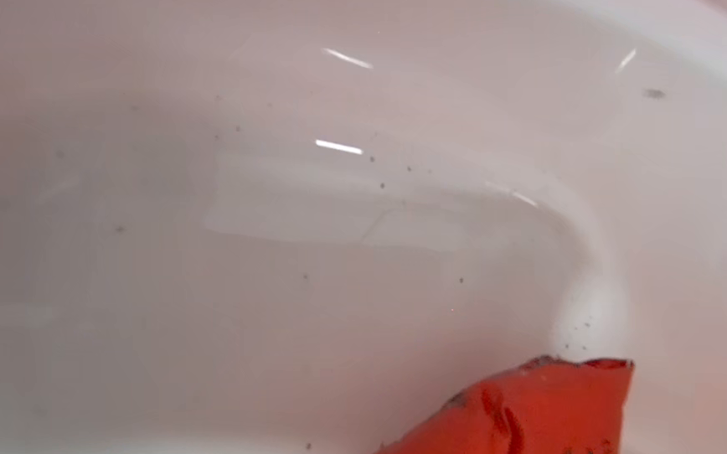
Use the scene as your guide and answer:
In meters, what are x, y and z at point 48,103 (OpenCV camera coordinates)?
(-0.046, -0.017, 0.093)

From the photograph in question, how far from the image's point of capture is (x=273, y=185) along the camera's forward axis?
0.342 ft

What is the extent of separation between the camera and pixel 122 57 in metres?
0.095

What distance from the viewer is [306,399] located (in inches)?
4.38

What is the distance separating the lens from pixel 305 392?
0.111 metres

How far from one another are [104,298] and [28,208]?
0.054 feet

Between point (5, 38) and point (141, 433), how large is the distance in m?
0.062

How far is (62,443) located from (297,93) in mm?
69

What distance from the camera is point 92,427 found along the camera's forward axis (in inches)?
3.93

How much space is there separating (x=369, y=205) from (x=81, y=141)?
0.048 m

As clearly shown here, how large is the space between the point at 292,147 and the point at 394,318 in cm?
3.8

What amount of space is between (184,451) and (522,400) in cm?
6.3

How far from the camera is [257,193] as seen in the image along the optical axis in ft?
0.340

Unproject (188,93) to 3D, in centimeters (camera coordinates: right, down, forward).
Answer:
(-2.8, -2.0, 9.9)

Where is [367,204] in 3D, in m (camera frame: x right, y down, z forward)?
(0.002, -0.004, 0.110)

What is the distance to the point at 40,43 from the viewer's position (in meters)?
0.092

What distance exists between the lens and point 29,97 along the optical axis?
9.2 cm

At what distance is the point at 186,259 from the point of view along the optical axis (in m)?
0.101
